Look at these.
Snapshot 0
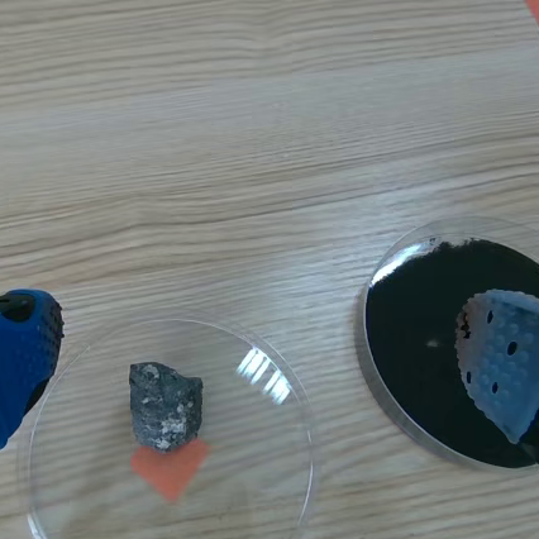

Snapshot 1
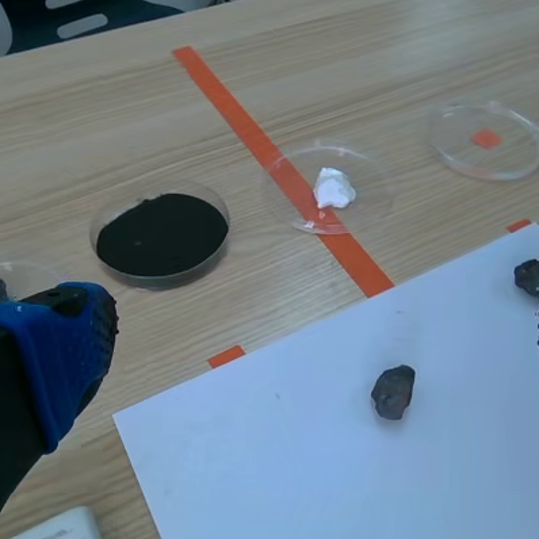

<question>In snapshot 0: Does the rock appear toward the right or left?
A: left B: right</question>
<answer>A: left</answer>
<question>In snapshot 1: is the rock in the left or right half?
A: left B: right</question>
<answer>B: right</answer>
